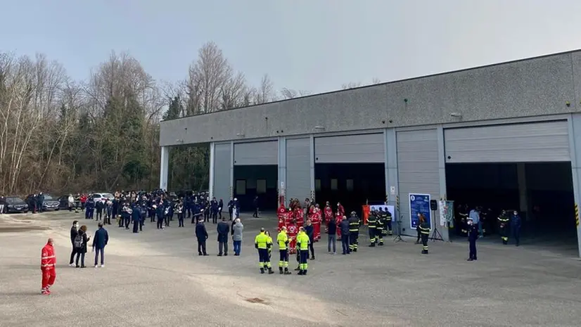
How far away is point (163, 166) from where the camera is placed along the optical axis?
115ft

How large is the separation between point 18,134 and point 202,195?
26659 mm

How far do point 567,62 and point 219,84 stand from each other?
47.0 metres

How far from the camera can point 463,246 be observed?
1641cm

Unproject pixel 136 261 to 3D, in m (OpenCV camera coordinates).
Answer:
(-5.56, 3.54, 13.36)

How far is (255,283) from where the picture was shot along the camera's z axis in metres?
10.7

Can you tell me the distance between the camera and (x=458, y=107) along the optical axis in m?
17.5

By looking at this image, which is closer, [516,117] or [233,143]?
[516,117]

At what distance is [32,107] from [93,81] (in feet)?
37.1

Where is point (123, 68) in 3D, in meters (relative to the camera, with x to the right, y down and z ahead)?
(-25.05, -14.24, 55.66)

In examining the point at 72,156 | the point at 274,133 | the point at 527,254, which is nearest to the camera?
the point at 527,254

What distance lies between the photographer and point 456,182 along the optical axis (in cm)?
2953

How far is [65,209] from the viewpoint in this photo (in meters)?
34.4

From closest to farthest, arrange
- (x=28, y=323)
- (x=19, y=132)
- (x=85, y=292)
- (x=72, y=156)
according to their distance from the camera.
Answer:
(x=28, y=323), (x=85, y=292), (x=19, y=132), (x=72, y=156)

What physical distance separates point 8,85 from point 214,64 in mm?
25386

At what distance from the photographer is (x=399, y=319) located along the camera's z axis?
24.6ft

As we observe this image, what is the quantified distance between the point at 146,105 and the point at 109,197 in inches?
1001

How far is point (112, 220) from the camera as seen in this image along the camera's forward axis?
87.2 feet

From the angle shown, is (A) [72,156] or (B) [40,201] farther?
(A) [72,156]

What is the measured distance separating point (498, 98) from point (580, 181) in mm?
4582

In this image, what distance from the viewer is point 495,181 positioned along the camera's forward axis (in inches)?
1160

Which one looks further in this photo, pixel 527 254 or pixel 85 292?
pixel 527 254

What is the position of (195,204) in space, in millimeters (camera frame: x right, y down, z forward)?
(-6189, 2715, 24281)
